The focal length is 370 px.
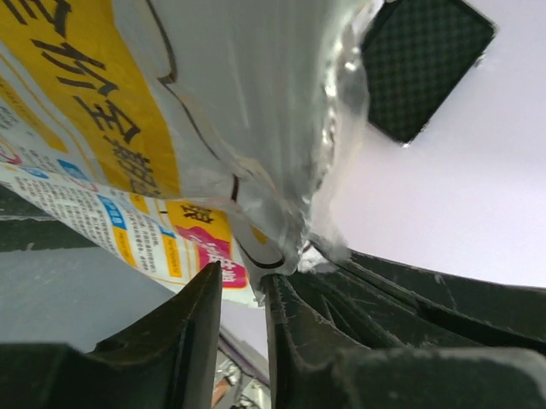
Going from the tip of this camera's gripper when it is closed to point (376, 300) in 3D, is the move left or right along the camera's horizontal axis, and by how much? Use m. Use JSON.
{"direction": "right", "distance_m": 0.051}

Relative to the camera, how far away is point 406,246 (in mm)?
815

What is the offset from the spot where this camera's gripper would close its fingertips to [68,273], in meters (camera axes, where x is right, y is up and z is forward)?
(-0.280, -0.072, 0.364)

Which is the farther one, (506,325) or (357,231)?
(357,231)

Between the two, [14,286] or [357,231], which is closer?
[14,286]

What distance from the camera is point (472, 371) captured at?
0.106 feet

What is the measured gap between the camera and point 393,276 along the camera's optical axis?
0.143 m

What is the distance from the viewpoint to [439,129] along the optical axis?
31.86 inches

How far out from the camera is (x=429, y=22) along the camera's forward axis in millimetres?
765

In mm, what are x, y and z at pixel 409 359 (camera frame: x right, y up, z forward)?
(12, -14, 33)

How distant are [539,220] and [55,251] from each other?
865 millimetres

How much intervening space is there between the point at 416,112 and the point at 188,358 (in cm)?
81.6

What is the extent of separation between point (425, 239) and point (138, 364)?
0.838 m

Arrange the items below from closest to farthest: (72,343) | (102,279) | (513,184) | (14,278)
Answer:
(14,278) → (102,279) → (72,343) → (513,184)

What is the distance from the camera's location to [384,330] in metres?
0.128

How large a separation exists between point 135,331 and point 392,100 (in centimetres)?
80.6

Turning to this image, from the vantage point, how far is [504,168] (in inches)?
30.26

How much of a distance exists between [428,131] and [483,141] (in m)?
0.110

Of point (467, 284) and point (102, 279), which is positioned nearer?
point (467, 284)

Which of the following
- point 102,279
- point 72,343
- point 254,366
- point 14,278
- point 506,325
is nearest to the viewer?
point 506,325

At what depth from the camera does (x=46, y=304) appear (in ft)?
1.693

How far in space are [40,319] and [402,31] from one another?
84.9 cm

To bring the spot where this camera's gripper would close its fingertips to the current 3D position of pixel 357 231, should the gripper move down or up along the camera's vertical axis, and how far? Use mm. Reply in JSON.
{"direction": "down", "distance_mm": 36}

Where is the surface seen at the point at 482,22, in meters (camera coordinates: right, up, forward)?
(0.425, 0.370, 0.753)

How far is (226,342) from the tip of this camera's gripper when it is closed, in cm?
82.3

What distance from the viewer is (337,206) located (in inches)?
33.97

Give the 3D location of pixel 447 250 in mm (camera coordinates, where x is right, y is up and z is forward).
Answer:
(372, -99, 790)
